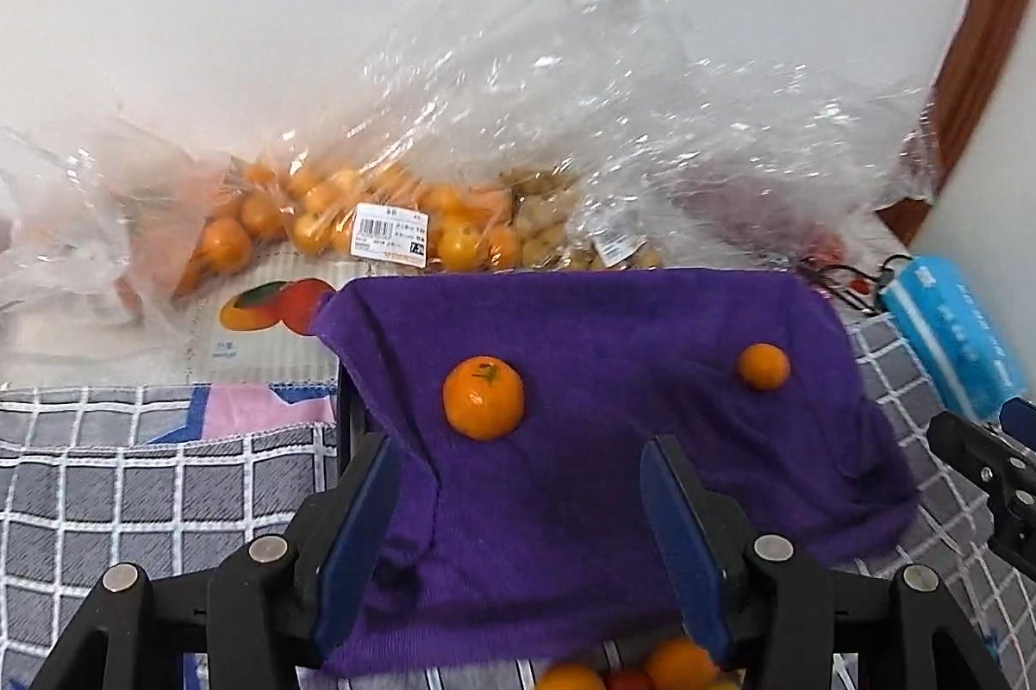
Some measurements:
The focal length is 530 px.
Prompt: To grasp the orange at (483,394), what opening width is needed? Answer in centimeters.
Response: I'd put it at 4.1 centimeters.

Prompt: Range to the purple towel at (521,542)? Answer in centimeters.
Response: The camera is 24.6 centimeters from the purple towel at (521,542).

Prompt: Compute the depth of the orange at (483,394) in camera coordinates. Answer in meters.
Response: Roughly 0.264 meters.

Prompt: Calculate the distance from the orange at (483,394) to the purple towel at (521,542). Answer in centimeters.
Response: Roughly 7.7 centimeters.

